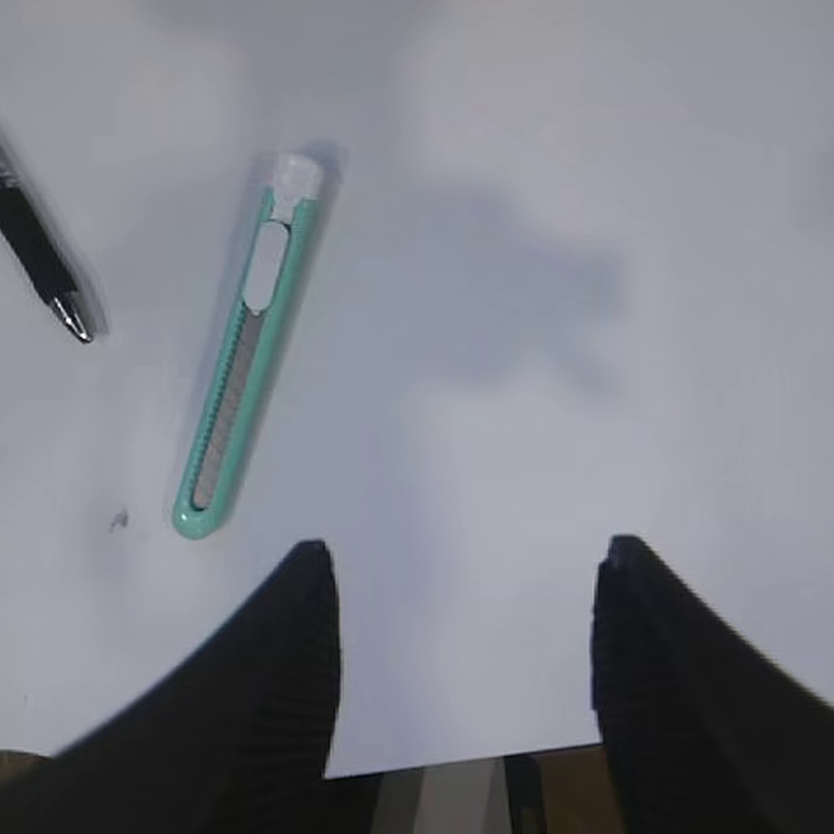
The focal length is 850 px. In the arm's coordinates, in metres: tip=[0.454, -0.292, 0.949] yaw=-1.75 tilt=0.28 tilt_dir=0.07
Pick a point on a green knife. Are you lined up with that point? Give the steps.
Green knife: pixel (252, 348)
Spot straight below the gripper: (487, 386)
Error right in the image: about -0.074 m
Error up in the image: about 0.013 m
Image right, in the arm's axes = (cos(yaw), sin(yaw)) = (cos(-1.75), sin(-1.75)) = (-0.178, -0.984)
Image up, in the arm's axes = (-sin(yaw), cos(yaw)) = (0.984, -0.178)
Move = error right * image right + error up * image up = -0.074 * (-0.178, -0.984) + 0.013 * (0.984, -0.178) = (0.026, 0.071) m
Goal = tip + move = (0.454, -0.292) + (0.026, 0.071) = (0.480, -0.221) m
Length of the move = sqrt(0.026^2 + 0.071^2) = 0.076 m
Lined up (within 0.02 m)? 0.076 >= 0.02, so no
